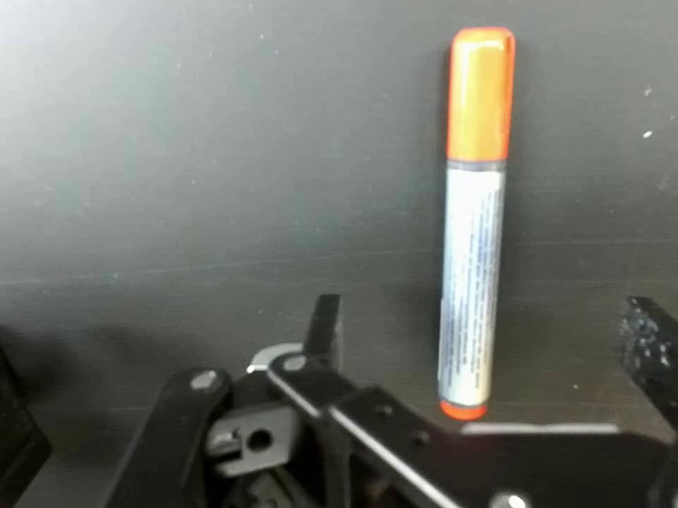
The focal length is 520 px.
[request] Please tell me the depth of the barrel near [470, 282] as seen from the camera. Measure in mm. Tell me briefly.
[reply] Roughly 167 mm from the viewpoint.
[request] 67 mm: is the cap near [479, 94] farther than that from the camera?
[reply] Yes.
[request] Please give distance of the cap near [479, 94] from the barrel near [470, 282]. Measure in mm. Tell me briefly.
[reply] Looks like 59 mm.
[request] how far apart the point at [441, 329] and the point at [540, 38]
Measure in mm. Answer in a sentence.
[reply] It comes to 100 mm.
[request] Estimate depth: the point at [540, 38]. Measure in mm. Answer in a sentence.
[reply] I'd estimate 153 mm.
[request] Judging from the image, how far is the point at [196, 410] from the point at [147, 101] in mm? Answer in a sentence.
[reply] It's about 113 mm.
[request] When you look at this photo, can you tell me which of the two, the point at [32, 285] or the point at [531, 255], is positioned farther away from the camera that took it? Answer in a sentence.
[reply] That would be the point at [32, 285].
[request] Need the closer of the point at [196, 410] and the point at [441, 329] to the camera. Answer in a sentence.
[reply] The point at [196, 410] is nearer the lens.
